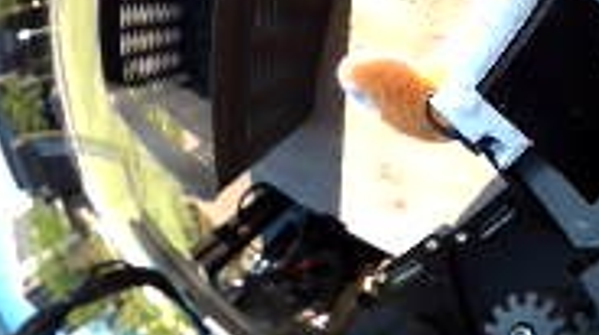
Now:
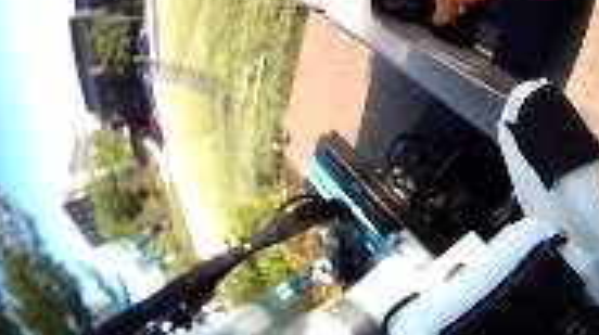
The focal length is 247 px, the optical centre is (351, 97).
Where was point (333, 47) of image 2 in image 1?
hidden
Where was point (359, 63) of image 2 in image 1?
hidden
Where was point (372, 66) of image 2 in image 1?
hidden
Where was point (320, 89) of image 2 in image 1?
hidden
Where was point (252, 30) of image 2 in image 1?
hidden
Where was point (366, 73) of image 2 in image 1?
hidden
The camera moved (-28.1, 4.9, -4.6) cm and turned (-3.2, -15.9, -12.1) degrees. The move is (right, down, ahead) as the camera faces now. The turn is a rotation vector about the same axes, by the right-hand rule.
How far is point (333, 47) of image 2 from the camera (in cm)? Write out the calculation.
Same point in image 1: hidden, so can't triangulate
Depth ≈ 149.7 cm
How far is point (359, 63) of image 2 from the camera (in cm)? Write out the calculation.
Same point in image 1: hidden, so can't triangulate
Depth ≈ 136.8 cm
